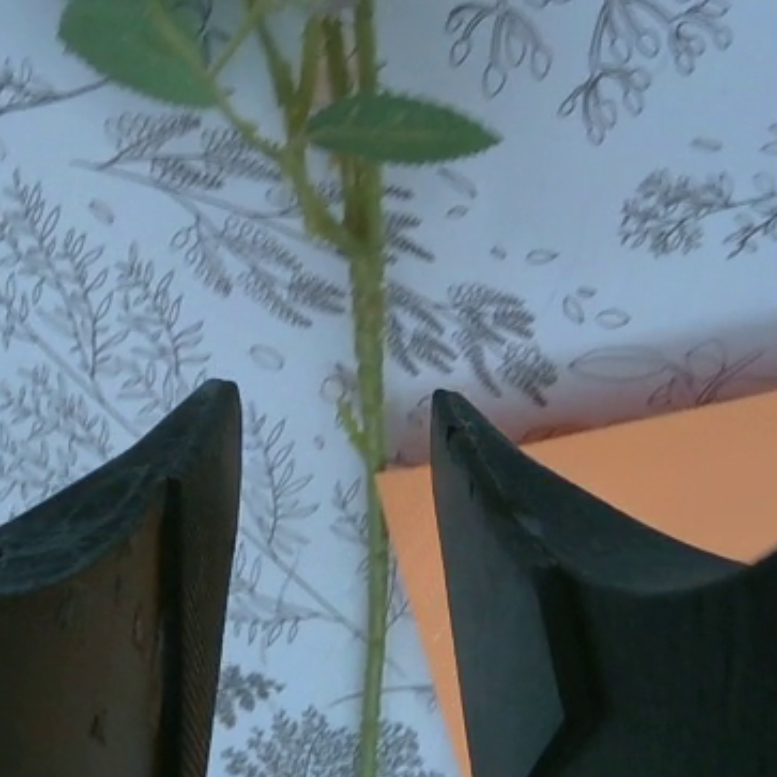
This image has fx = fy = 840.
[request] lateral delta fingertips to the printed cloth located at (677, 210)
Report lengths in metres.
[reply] 0.070 to the right
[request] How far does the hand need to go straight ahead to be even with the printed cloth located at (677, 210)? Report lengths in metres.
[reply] 0.043
